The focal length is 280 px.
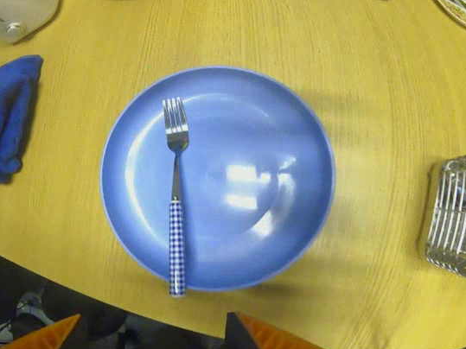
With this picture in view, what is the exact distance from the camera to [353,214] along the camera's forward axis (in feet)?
0.768

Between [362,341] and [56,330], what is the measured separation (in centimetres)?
26.8

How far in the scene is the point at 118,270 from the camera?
25.7cm

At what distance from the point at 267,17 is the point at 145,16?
0.145m

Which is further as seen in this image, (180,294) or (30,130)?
(30,130)

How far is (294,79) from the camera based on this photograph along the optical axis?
0.256 metres

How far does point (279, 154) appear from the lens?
242 mm

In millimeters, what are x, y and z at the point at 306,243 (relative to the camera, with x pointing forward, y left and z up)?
(209, -59, -58)

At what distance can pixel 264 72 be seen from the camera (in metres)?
0.260

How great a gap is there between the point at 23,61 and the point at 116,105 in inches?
7.10

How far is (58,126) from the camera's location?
28.8 centimetres

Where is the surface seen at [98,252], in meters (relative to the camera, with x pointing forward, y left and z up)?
(0.263, 0.140, -0.093)

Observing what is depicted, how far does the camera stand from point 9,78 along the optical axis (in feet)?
0.826

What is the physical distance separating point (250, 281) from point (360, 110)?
200 mm

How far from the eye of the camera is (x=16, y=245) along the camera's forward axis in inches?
11.15

